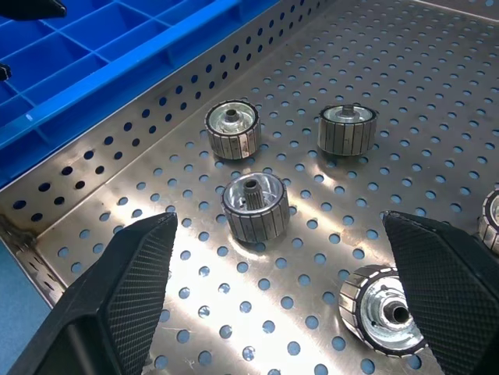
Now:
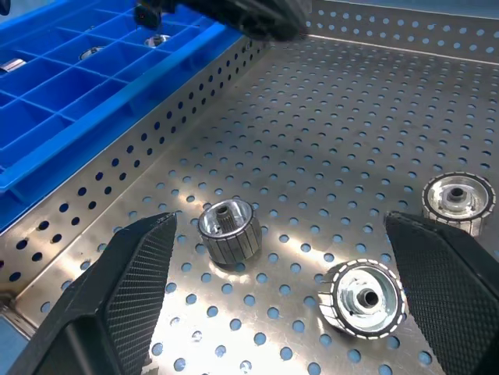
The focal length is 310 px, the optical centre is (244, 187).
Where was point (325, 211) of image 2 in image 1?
[363, 201]
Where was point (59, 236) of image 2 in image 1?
[82, 183]
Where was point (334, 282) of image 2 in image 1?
[360, 287]
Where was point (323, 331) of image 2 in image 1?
[337, 333]
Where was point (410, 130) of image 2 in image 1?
[482, 122]
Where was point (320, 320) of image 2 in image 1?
[336, 321]
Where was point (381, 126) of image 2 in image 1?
[448, 111]
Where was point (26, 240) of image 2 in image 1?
[49, 183]
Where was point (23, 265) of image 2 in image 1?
[45, 207]
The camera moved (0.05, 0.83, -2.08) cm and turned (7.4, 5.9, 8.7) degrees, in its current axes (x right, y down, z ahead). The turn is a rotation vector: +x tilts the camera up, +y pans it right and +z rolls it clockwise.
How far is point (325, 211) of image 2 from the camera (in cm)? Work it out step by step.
Same point in image 1: (363, 201)
Lens distortion: small
Without the rotation = (363, 201) rotated by (-7.4, -5.9, -8.7) degrees = (332, 225)
Shift in y = 225 - 211 = 14 px
Pixels from centre = 225 - 187 = 38 px
Depth = (focal length * move down - pixels from centre * move ahead) / shift = (310 * 0.83 - 38 * (-2.08)) / 14 = (257.3 - (-79.04)) / 14 = 336.34 / 14 = 24.0 cm
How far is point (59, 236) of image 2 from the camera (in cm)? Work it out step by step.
Same point in image 1: (82, 183)
Lens distortion: small
Without the rotation = (82, 183) rotated by (-7.4, -5.9, -8.7) degrees = (41, 253)
Shift in x = 41 - 59 = -18 px
Pixels from centre = 41 - 244 = -203 px
Depth = (focal length * move right - pixels from centre * move ahead) / shift = (310 * 0.05 - (-203) * (-2.08)) / (-18) = (15.5 - 422.24) / (-18) = -406.74 / (-18) = 22.6 cm
